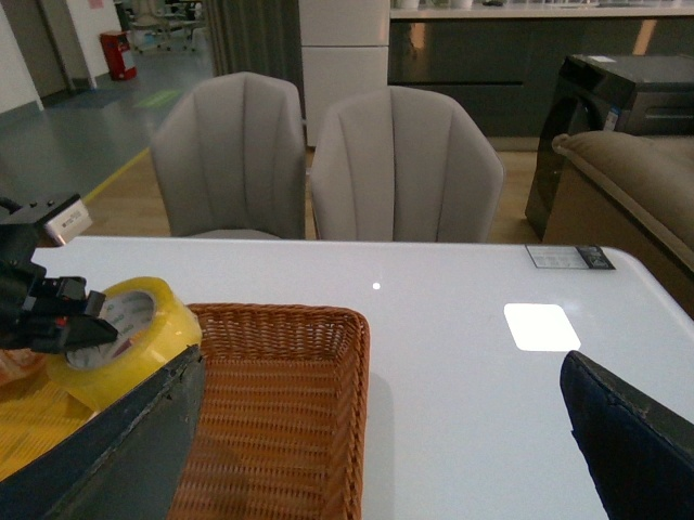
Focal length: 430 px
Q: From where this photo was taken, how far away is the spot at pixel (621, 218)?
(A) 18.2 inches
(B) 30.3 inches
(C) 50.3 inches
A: (C)
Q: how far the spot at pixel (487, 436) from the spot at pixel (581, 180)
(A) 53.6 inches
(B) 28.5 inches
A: (A)
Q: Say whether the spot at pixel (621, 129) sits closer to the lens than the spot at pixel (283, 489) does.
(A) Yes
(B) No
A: (B)
